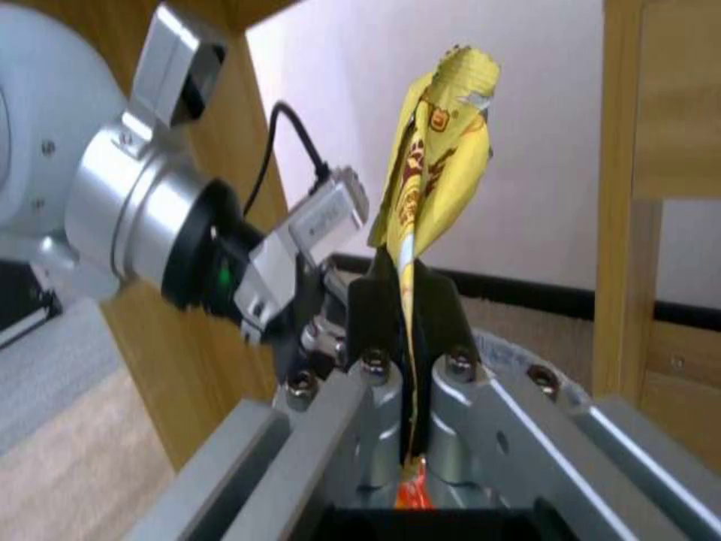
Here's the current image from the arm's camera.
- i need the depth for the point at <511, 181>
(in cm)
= 74.1
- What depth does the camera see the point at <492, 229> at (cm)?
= 80.2
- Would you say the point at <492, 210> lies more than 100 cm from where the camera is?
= No.
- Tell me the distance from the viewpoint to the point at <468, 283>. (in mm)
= 876
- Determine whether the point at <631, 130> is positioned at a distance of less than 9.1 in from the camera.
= Yes.
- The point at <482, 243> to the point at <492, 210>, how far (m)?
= 0.066
